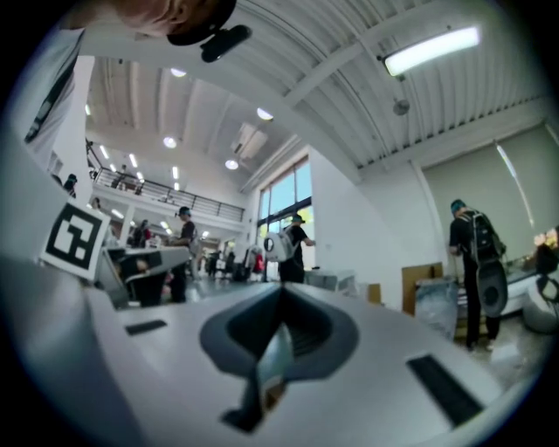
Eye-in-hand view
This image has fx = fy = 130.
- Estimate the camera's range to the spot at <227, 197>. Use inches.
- Approximately 254.7 inches
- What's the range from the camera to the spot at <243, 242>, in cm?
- Approximately 616.1 centimeters
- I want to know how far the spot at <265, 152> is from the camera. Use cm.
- Approximately 556.3 centimeters
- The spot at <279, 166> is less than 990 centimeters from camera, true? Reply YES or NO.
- YES
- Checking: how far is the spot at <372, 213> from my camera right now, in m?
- Approximately 2.052 meters
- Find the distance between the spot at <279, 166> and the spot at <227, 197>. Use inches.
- Approximately 131.1 inches
